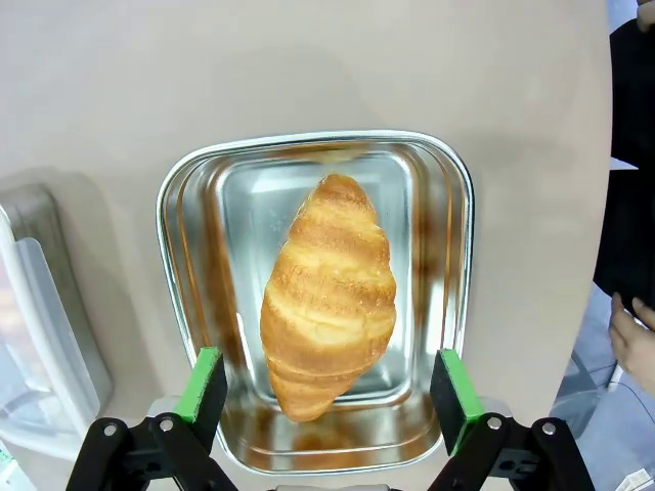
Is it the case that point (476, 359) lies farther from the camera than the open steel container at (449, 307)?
yes
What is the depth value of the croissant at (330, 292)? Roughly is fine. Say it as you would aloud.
six inches
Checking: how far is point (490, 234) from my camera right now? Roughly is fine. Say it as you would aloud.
eight inches
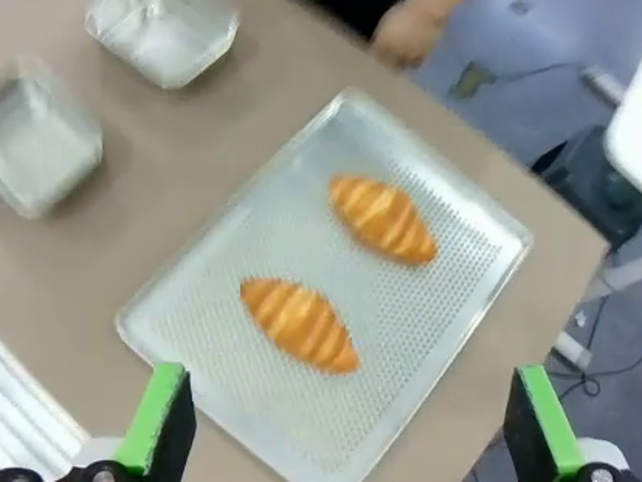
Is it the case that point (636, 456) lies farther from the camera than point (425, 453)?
yes
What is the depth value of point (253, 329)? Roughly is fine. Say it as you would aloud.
twenty-four inches
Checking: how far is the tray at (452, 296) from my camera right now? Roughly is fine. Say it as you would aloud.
twenty-five inches
